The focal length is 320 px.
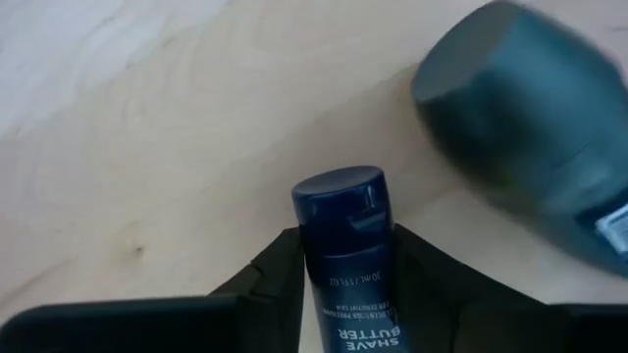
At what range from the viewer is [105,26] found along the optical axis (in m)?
0.105

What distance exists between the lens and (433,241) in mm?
116

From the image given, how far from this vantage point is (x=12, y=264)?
4.81 inches

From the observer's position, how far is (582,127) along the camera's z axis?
6.8cm

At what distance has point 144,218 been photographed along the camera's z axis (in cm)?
11.7

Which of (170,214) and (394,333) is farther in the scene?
(170,214)

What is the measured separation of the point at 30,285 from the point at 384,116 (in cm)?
15.0

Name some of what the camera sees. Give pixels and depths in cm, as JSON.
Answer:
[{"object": "dark navy mini bottle", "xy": [345, 256], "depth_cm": 8.6}]

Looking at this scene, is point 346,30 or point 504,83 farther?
point 346,30

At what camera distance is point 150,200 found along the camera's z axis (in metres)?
0.116

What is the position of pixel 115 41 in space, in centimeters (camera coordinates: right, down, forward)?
(-6.8, -4.6, 10.6)

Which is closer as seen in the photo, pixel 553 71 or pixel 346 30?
pixel 553 71

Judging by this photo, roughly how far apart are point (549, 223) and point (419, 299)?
0.143 ft

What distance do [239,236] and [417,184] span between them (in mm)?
67

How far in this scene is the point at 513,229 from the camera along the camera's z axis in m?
0.114

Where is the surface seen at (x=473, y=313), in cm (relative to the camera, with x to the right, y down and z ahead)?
(2.8, 2.4, 5.6)

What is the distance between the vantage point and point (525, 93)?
0.066 metres

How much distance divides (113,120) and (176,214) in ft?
0.130
